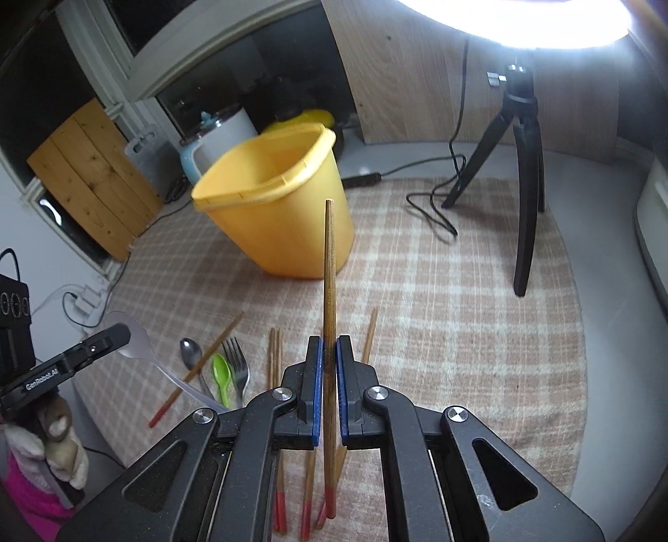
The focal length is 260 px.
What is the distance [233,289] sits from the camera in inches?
13.13

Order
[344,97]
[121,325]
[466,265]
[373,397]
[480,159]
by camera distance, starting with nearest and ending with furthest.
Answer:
[373,397] → [121,325] → [480,159] → [466,265] → [344,97]

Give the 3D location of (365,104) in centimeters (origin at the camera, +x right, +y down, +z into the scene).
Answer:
(6.3, -31.0, 38.2)

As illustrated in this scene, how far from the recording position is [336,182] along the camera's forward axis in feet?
0.772

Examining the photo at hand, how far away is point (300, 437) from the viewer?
0.066 metres

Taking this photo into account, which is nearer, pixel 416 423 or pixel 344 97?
pixel 416 423

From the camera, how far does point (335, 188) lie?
0.768 feet

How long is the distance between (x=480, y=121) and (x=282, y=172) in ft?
1.161

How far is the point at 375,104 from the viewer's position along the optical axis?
375 millimetres

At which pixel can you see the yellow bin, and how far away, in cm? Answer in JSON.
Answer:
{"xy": [275, 217], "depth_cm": 20.7}

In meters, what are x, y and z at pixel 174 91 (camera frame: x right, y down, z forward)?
(-0.456, -0.549, 0.500)

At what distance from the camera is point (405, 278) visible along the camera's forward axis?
10.32 inches

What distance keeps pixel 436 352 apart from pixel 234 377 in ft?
0.688

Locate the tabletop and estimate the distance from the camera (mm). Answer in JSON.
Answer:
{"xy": [459, 292], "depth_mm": 232}

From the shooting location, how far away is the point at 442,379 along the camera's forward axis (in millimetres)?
193

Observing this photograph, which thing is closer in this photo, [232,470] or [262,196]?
[232,470]

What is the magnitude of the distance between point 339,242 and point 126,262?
62.5 centimetres

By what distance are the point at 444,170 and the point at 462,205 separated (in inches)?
3.47

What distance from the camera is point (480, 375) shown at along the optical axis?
0.600 ft

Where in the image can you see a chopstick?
(328, 271)
